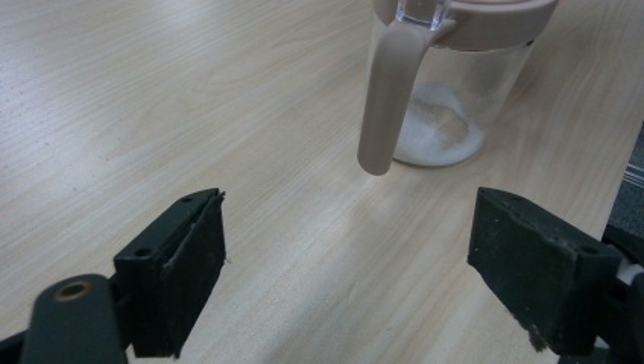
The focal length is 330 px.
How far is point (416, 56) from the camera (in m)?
0.120
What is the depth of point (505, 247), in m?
0.081
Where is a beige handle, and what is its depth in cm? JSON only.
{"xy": [407, 38], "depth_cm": 12.0}
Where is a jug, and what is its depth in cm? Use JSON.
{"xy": [453, 46], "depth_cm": 13.5}
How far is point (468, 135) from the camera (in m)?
0.184
